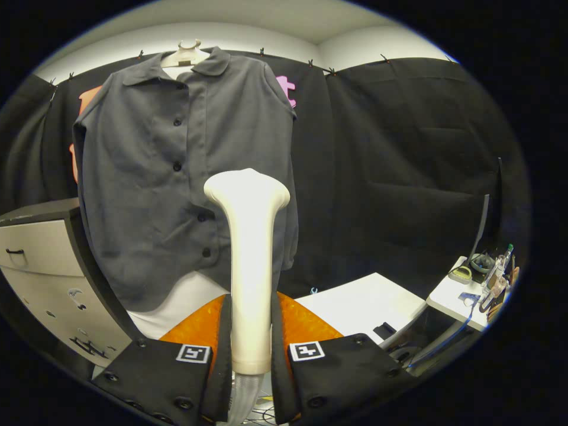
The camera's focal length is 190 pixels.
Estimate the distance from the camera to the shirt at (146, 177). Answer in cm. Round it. I'd say 26 cm.
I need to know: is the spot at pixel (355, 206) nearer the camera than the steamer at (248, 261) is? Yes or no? no
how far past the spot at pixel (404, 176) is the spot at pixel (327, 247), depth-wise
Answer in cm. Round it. Roughly 42 cm farther from the camera.
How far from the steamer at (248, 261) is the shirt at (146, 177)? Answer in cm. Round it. Roughly 27 cm.
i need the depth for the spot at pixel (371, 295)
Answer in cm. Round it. 74 cm or so.
